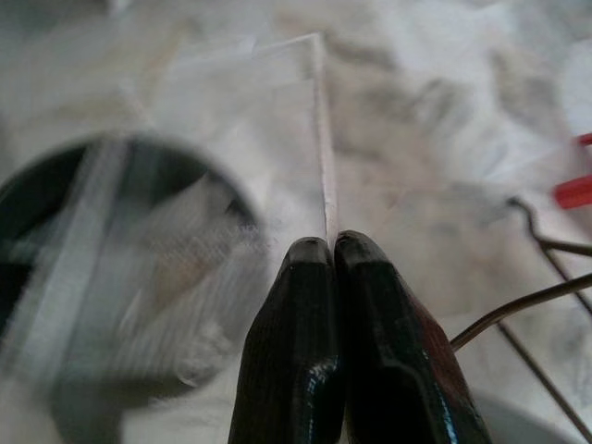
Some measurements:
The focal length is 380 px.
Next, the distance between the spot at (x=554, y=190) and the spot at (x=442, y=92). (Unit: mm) 359 mm
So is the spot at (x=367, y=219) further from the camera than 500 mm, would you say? Yes
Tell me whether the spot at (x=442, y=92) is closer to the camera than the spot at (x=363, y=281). No
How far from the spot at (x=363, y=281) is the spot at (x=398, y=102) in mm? 946 mm
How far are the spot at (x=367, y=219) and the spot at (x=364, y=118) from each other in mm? 262 mm
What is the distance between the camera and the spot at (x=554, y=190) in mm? 899 mm
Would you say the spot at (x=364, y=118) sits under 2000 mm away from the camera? Yes
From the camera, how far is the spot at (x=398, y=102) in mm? 935 mm
